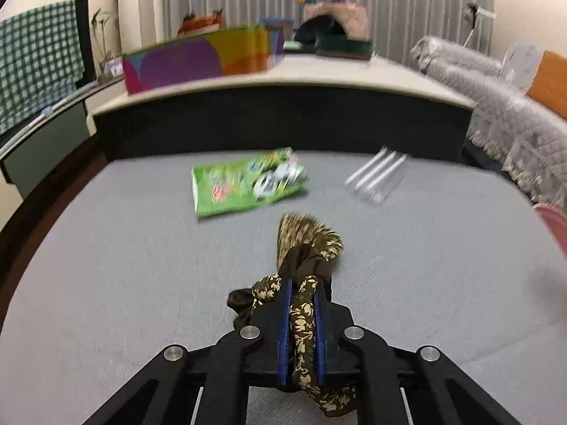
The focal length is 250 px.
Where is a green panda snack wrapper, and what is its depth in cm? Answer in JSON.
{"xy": [267, 177], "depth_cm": 25.9}
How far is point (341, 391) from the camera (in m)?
0.073
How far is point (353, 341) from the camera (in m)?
0.070
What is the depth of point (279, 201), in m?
0.245
